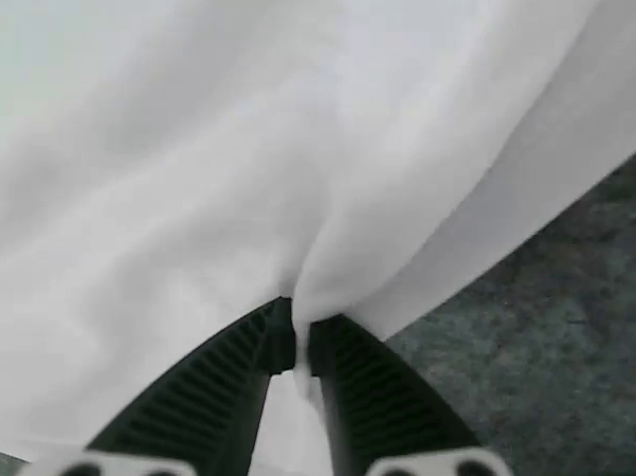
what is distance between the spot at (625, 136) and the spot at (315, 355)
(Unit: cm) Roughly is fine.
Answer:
8 cm.
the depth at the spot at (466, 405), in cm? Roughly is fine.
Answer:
14 cm.
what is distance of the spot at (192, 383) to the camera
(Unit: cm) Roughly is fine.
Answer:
10 cm.
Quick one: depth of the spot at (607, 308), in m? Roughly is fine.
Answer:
0.12 m.
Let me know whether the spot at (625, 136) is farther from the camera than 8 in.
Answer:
Nope.
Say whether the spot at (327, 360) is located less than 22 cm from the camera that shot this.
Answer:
Yep.
